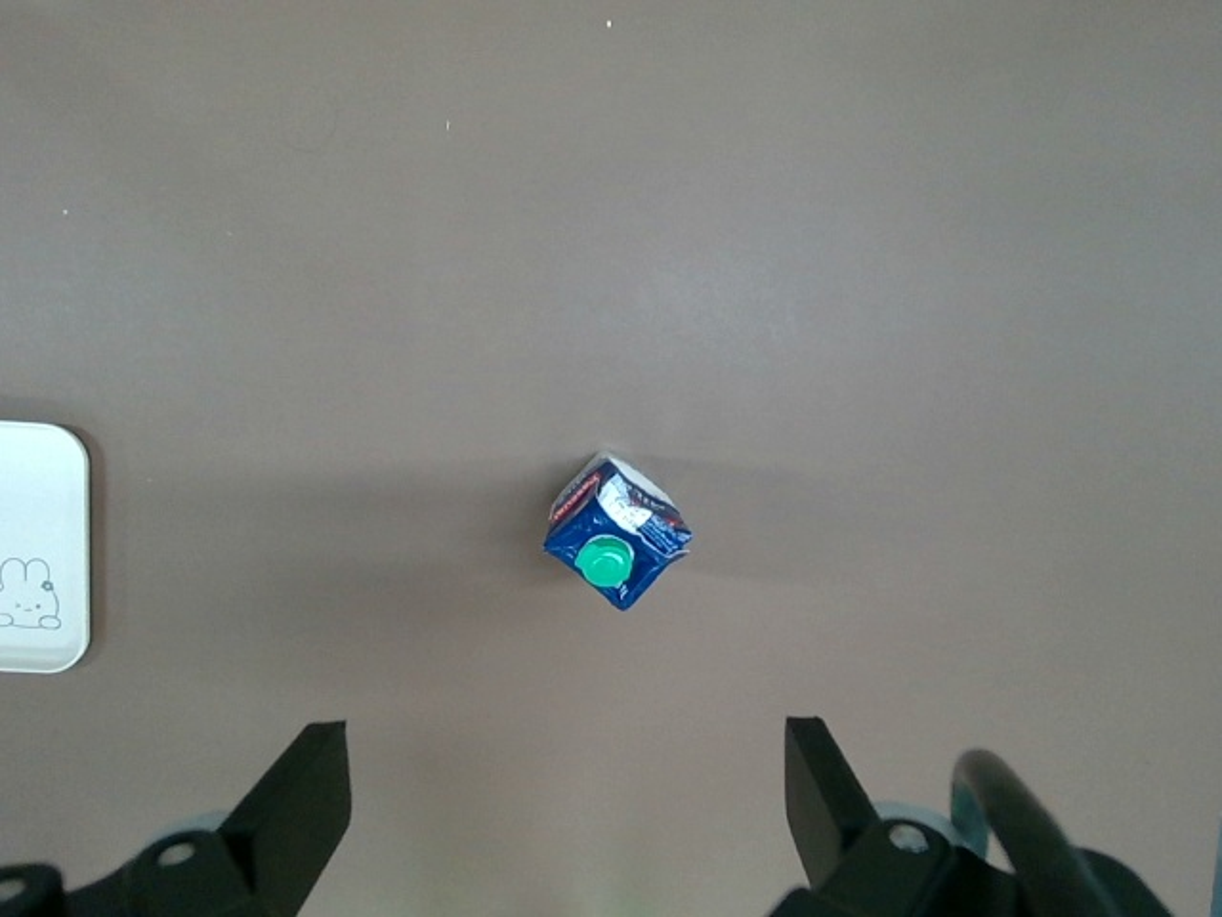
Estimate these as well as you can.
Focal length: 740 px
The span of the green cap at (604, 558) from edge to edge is 3.2 centimetres.
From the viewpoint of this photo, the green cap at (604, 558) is 43.7 centimetres away.
